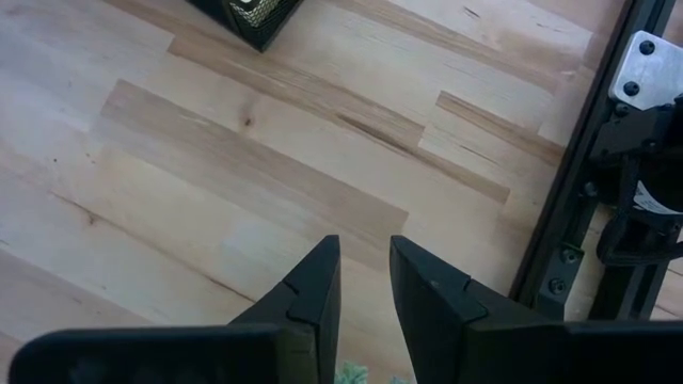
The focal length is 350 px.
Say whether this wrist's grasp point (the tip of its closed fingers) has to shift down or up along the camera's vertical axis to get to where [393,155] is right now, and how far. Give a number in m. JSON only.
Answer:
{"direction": "up", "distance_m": 0.043}

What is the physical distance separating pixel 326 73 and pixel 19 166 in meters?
0.214

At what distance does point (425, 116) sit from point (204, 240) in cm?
17.1

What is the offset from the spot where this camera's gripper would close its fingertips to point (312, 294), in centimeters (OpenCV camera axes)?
(-1.6, 0.2, -4.1)

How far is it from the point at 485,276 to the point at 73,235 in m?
0.274

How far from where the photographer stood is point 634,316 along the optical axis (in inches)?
8.38

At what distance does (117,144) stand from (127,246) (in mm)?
69

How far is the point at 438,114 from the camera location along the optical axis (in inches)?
9.51

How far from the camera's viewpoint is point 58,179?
22.9 cm

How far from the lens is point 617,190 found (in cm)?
20.5

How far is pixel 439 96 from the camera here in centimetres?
24.3

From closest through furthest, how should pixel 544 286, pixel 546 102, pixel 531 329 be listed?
1. pixel 531 329
2. pixel 544 286
3. pixel 546 102

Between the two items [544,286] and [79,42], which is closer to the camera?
[544,286]

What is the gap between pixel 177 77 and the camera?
238mm

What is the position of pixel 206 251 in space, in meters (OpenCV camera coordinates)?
(-0.087, 0.039, 0.228)

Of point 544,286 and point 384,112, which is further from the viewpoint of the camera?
point 384,112

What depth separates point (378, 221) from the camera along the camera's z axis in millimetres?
233

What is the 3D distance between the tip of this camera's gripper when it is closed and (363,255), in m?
0.124

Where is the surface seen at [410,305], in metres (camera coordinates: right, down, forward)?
(0.018, 0.030, 0.090)

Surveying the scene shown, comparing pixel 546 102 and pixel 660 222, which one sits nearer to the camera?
pixel 660 222

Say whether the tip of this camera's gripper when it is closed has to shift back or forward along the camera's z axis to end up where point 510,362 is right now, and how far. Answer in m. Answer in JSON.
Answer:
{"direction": "back", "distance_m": 0.061}

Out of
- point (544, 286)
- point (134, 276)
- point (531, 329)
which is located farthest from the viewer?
point (134, 276)

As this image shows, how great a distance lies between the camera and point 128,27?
9.47 inches

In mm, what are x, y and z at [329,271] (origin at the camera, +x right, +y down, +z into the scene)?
(-2, 18, 79)

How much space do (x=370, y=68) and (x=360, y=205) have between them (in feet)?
0.314

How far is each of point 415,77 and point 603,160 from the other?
12.5 cm

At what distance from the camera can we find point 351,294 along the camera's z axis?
8.99 inches
